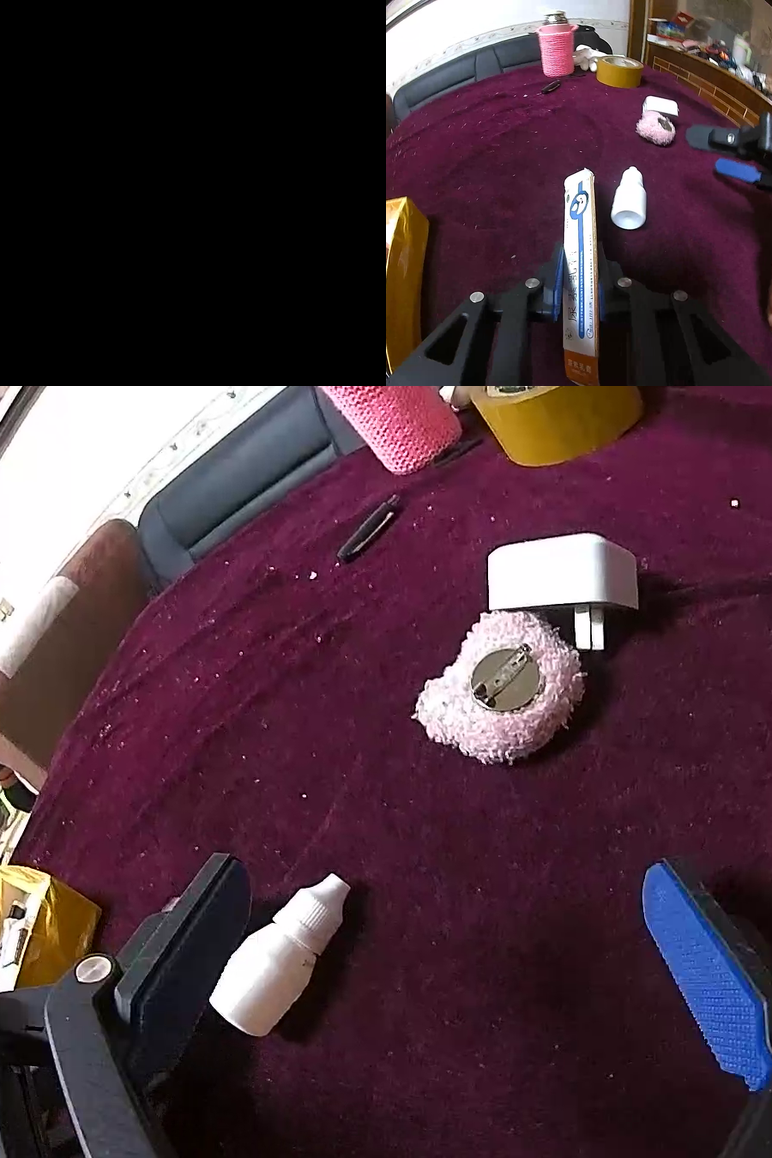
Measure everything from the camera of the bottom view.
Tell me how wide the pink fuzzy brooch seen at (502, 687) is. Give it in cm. I'd put it at 5.0 centimetres.
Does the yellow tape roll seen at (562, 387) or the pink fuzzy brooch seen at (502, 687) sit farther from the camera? My answer is the yellow tape roll.
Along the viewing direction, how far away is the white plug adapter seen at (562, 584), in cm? Around 16.9 centimetres.
